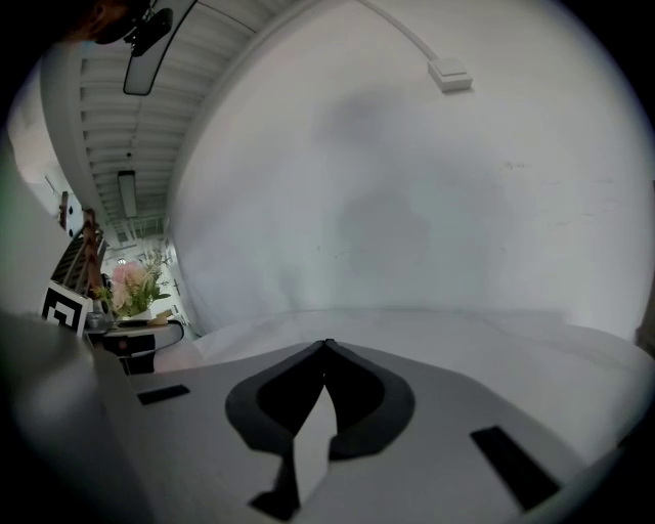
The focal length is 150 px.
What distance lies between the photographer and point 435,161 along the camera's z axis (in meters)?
0.27

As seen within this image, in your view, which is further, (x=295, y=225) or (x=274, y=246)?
(x=274, y=246)

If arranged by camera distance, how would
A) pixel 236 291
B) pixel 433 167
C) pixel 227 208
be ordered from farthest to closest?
pixel 236 291 > pixel 227 208 > pixel 433 167

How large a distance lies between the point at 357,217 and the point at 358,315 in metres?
0.27

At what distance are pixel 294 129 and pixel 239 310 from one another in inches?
39.80

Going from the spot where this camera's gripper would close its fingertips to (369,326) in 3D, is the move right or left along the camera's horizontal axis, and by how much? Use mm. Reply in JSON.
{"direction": "right", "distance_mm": 110}

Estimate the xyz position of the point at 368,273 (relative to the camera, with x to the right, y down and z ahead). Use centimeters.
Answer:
(11.5, 3.0, 42.3)

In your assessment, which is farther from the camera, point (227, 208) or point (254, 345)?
point (227, 208)

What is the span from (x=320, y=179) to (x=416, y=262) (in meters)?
0.35

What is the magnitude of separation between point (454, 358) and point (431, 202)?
318mm

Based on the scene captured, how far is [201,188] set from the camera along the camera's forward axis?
33.69 inches

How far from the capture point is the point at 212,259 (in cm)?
95.0

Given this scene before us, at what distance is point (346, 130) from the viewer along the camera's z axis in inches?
13.61

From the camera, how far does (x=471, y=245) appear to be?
27.4 centimetres

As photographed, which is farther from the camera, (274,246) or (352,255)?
(274,246)

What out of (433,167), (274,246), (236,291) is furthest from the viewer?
(236,291)

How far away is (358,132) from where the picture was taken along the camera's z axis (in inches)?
13.11

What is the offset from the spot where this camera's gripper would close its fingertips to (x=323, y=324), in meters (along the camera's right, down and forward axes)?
(-0.004, 0.124, 0.317)

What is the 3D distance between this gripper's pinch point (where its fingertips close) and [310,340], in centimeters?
29.3

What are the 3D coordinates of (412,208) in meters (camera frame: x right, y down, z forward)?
(0.199, -0.129, 0.325)

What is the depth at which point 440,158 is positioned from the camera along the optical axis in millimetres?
261

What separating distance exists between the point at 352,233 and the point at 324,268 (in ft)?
0.48

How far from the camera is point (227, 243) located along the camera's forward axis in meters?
0.78

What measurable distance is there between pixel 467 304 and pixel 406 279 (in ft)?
0.56

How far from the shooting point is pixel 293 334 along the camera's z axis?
409mm

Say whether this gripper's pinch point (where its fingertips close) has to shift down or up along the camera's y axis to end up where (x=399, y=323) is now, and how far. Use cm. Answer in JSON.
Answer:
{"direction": "down", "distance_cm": 9.0}

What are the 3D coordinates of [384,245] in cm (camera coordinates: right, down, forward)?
(14.5, -4.6, 38.2)
